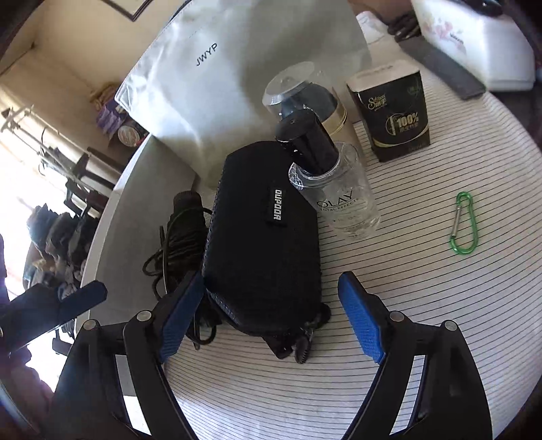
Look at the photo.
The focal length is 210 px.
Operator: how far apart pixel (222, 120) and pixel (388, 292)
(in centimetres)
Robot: ~20.5 centimeters
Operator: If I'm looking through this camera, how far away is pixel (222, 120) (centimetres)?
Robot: ~18.9 centimeters
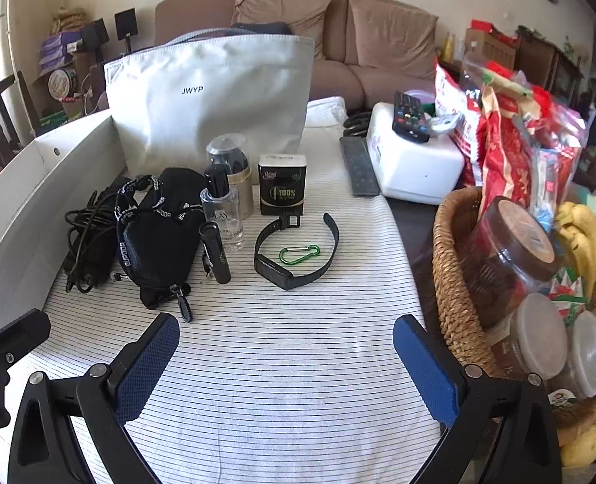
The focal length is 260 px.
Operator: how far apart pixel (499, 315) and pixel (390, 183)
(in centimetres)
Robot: ~22.1 centimeters
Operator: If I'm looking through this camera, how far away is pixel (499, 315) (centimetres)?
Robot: ~18.6 centimeters
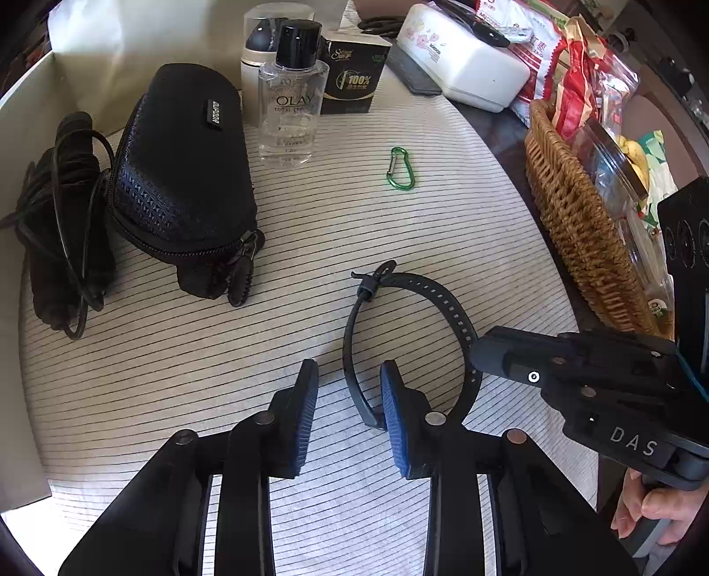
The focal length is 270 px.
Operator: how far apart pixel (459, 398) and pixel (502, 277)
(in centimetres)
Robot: ~9.4 centimeters
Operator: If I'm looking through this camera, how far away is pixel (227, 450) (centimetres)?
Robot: ~6.1 centimeters
